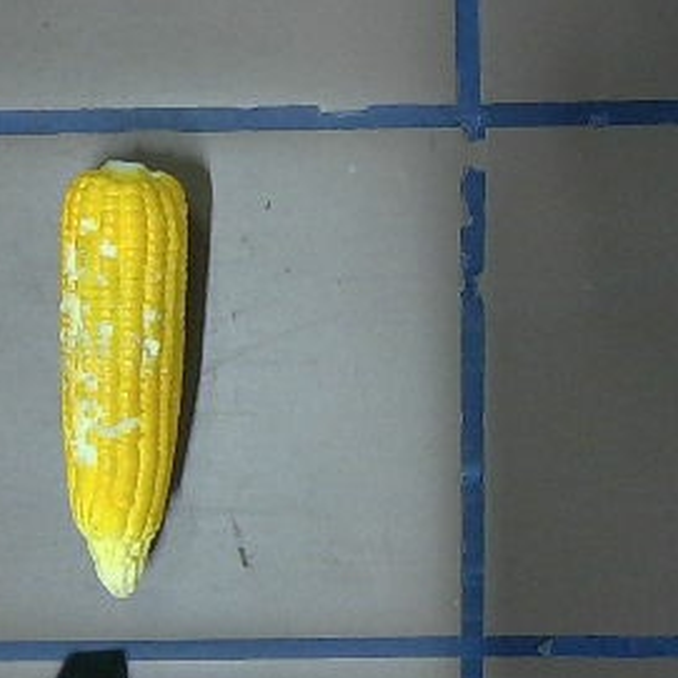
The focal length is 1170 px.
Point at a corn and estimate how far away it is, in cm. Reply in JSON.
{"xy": [123, 216], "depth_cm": 44.3}
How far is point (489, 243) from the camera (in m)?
0.484
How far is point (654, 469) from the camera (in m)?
0.502
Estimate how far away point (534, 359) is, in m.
0.493
